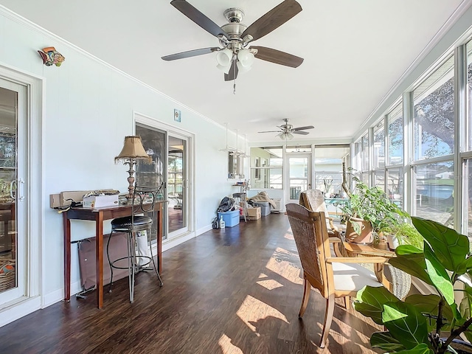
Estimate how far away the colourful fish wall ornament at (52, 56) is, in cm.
222.3
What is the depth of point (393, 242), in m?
2.09
